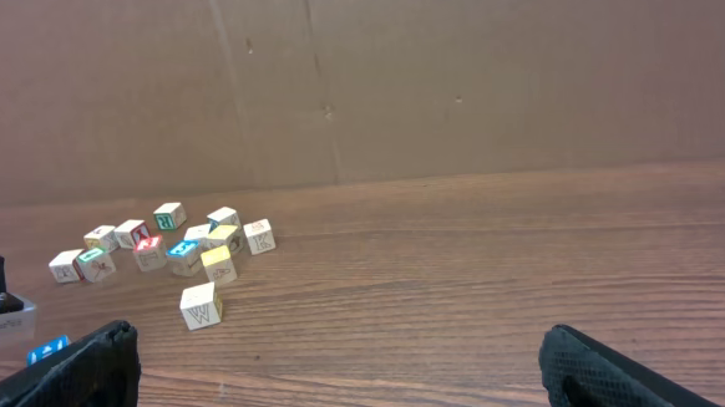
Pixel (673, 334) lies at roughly 30.9 centimeters from the camera.
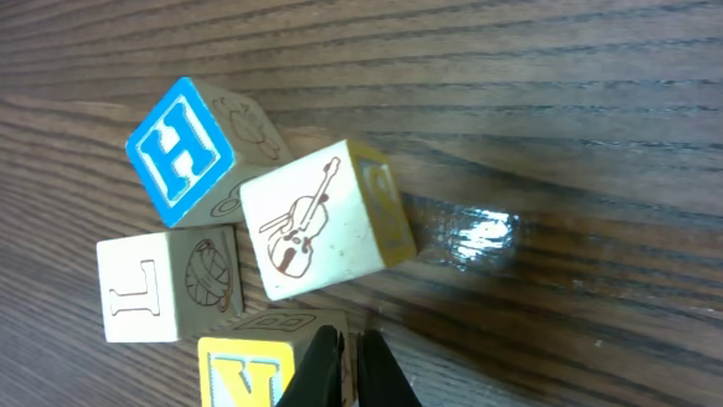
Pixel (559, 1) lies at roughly 9.9 centimeters from the camera.
